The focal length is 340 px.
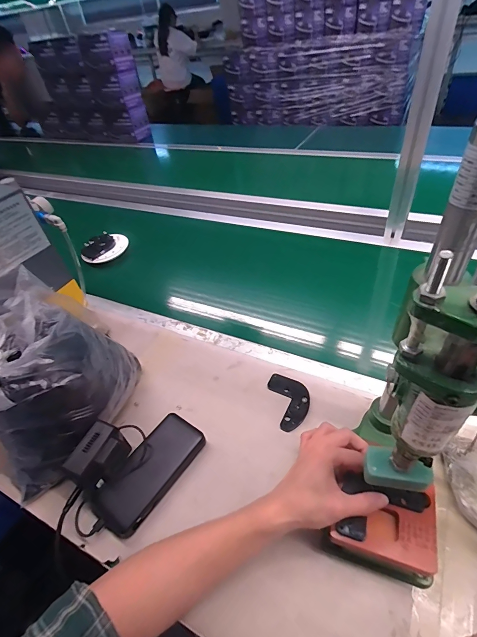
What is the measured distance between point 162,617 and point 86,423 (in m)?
0.240

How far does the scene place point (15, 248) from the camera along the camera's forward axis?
1.899 feet

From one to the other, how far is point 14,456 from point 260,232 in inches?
39.02

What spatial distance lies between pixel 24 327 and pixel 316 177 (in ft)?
6.379

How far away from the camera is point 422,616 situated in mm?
344

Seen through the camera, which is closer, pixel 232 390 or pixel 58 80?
pixel 232 390

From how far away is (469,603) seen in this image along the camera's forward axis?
13.66 inches

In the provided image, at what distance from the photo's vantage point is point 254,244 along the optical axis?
1242mm

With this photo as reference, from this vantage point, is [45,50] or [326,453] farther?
[45,50]

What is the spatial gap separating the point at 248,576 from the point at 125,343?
17.34 inches

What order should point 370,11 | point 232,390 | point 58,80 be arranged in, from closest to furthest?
point 232,390 < point 58,80 < point 370,11

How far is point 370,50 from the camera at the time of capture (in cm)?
169.5

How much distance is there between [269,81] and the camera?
189.0cm

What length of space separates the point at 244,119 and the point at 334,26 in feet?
2.199

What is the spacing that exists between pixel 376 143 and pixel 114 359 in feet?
6.837

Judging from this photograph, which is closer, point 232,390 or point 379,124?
point 232,390

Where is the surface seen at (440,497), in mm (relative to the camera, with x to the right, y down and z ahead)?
(247, 219, 414)

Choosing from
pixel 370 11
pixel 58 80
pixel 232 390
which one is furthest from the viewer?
pixel 370 11

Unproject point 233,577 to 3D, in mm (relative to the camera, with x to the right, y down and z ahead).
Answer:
(-5, 286, 373)

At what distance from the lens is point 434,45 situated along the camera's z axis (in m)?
0.586

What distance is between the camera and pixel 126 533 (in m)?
0.421

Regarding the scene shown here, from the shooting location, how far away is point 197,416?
0.543 metres

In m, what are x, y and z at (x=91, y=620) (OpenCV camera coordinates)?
(-0.135, 0.278, 0.310)
